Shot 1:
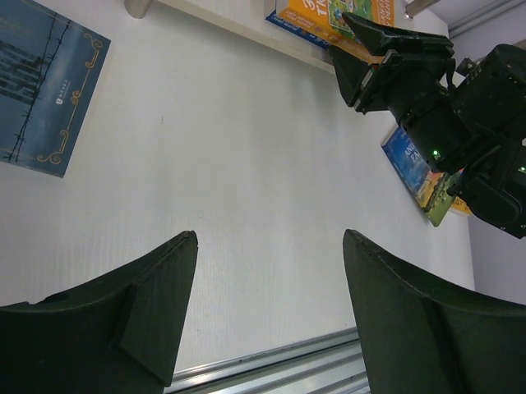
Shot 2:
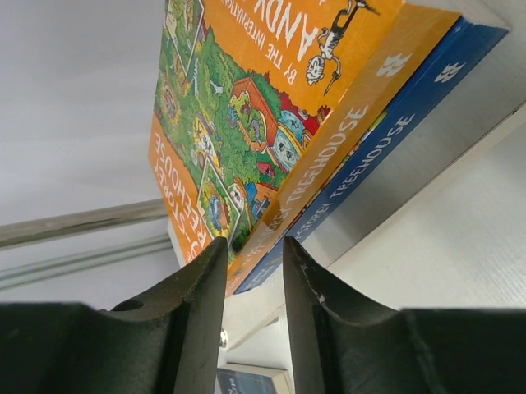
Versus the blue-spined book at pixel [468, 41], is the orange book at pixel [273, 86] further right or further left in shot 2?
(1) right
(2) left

(2) left

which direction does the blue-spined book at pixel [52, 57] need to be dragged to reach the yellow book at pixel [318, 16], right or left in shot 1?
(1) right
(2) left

(1) right

